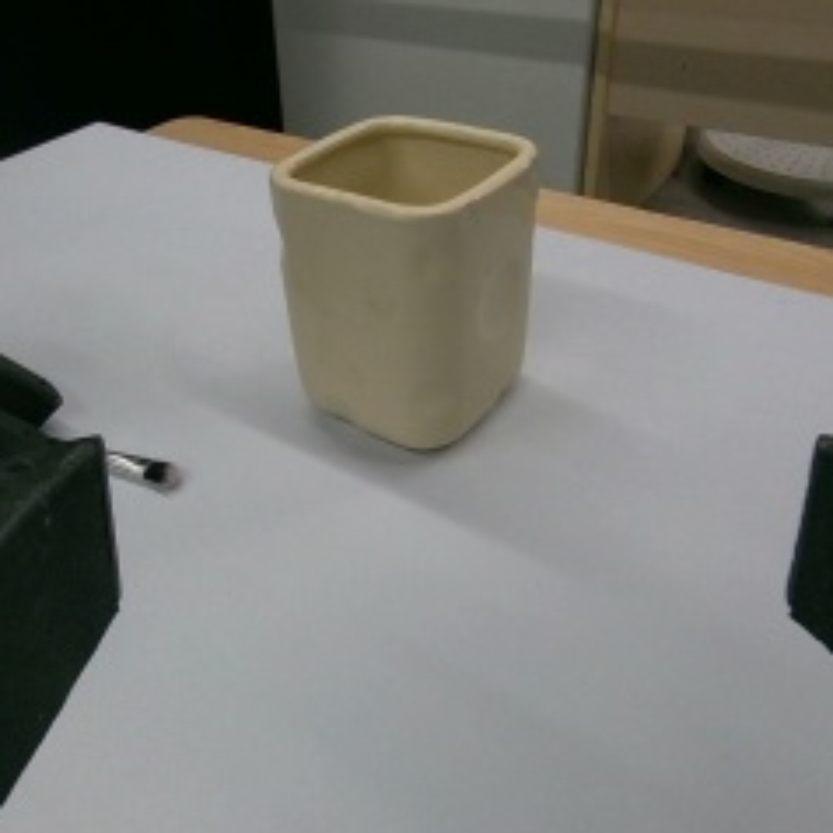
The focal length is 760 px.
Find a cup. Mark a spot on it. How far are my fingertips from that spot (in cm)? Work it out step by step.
Where the fingertips would meet: at (443, 463), depth ≈ 11.2 cm
Cup: at (442, 323), depth ≈ 26.7 cm
Forward = object depth − fingertip depth = 26.7 − 11.2 = 15.5 cm
Right of the fingertips ≈ 1.2 cm
Down from the fingertips ≈ -4.0 cm
Distance = √(forward² + right² + down²) = √(15.5² + 1.2² + (-4.0)²) = 16.1 cm
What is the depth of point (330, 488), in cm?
30.1
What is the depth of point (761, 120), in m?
1.33
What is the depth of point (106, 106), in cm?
148.7
